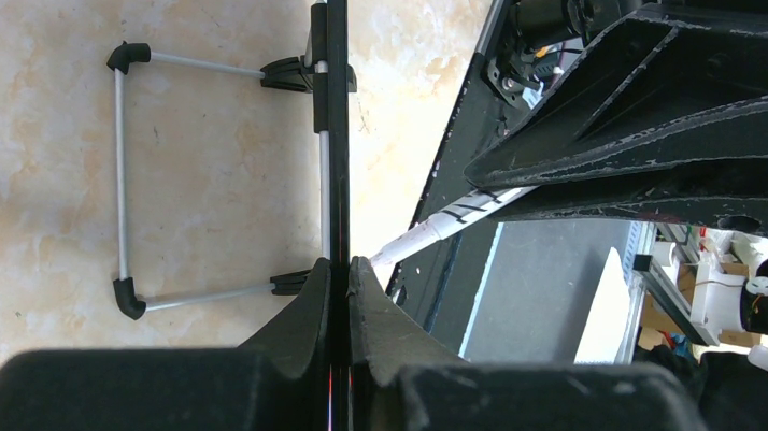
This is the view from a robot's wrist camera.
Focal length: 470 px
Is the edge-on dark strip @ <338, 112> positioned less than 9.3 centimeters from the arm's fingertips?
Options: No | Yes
Yes
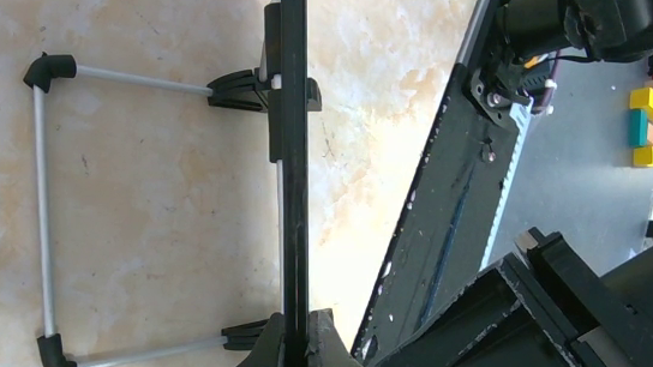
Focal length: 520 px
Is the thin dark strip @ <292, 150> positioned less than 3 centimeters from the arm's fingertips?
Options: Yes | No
No
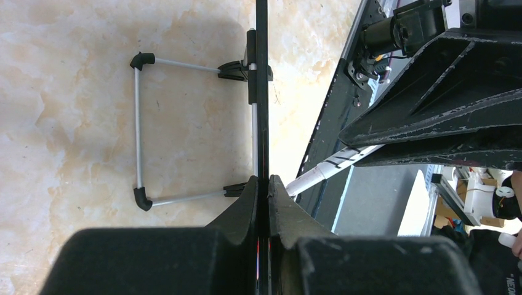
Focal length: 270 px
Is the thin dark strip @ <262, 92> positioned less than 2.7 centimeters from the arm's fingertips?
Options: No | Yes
No
